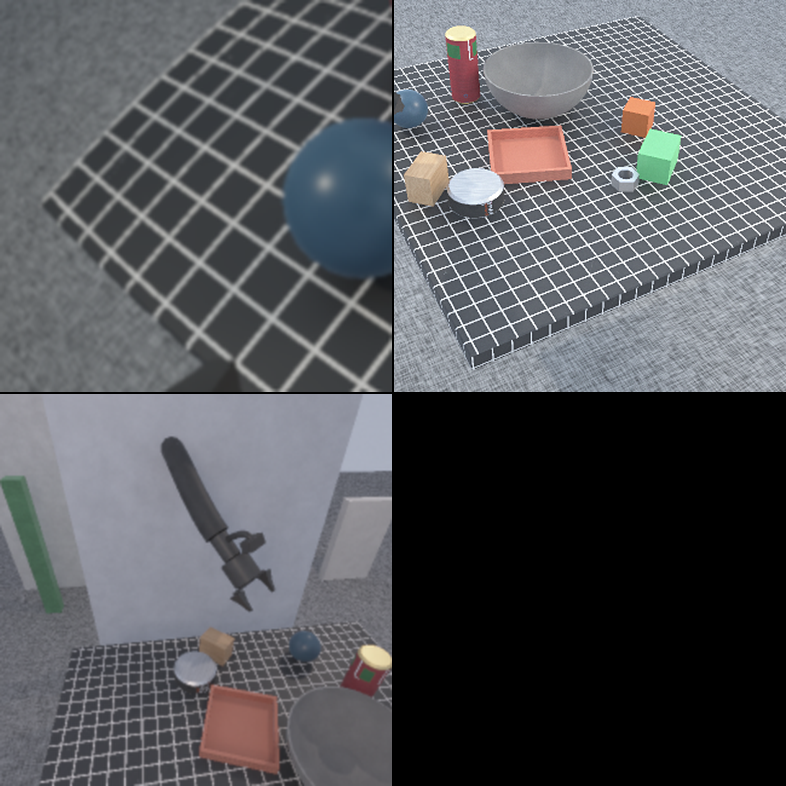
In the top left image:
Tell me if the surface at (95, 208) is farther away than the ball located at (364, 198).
Yes

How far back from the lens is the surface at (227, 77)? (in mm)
The surface at (227, 77) lies at roughly 368 millimeters from the camera.

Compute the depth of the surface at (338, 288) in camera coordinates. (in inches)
The surface at (338, 288) lies at roughly 10.1 inches from the camera.

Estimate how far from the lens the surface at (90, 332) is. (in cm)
Seen from the camera, the surface at (90, 332) lies at a depth of 119.9 centimeters.

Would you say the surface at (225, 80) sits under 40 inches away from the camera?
Yes

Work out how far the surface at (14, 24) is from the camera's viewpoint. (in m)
The depth of the surface at (14, 24) is 2.187 meters.

